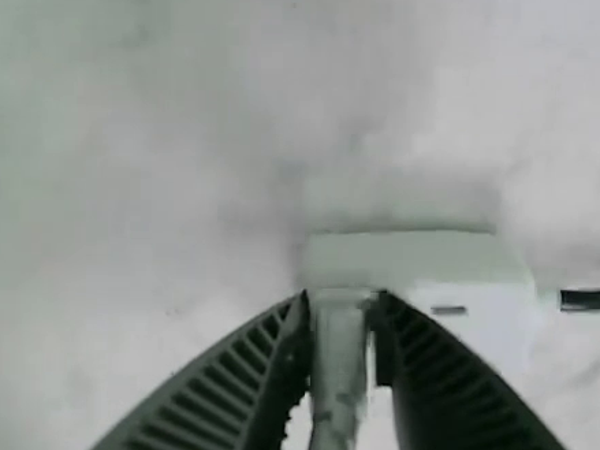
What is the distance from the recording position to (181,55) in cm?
13.1

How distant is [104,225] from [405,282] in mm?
72

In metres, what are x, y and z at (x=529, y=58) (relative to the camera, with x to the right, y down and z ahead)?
(0.048, -0.035, 0.126)

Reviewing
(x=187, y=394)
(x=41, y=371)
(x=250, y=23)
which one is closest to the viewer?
(x=187, y=394)

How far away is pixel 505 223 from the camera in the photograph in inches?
5.59

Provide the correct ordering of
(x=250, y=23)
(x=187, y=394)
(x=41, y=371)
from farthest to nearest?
(x=41, y=371), (x=250, y=23), (x=187, y=394)

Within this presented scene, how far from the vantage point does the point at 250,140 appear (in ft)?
0.45

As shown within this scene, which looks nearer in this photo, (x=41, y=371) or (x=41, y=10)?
(x=41, y=10)

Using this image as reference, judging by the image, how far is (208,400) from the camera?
100 mm

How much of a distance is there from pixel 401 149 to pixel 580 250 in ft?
0.17

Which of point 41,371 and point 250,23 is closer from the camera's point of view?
point 250,23

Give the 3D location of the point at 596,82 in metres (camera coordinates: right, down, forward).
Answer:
(0.064, -0.030, 0.127)

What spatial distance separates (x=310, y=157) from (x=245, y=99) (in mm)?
19

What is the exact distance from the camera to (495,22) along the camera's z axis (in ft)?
0.40

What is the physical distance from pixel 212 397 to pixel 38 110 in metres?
0.08

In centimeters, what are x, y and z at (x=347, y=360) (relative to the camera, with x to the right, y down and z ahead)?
(0.9, 2.7, 12.2)

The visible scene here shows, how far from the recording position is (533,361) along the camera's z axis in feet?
0.52

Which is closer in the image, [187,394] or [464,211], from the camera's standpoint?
[187,394]

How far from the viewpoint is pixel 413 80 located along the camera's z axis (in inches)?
5.09

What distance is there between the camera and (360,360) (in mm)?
122

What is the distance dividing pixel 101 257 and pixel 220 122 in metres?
0.05

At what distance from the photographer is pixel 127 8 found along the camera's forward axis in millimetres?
128

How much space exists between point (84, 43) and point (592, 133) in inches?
4.37
